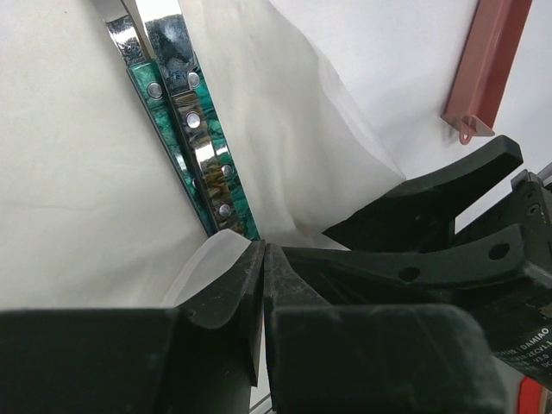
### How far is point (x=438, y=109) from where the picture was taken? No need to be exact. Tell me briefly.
Close to 0.28 m.

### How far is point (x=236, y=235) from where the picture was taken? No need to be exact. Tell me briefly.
Close to 0.18 m.

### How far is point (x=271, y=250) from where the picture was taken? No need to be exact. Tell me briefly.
Close to 0.13 m.

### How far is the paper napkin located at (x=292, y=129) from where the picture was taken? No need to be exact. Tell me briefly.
Close to 0.20 m.

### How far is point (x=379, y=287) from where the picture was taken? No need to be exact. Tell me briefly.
Close to 0.14 m.

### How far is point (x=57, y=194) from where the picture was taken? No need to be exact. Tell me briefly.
Close to 0.14 m.

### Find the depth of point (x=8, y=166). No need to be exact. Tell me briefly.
Somewhere near 0.13 m.

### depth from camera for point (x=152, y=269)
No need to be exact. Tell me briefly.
Roughly 0.17 m.

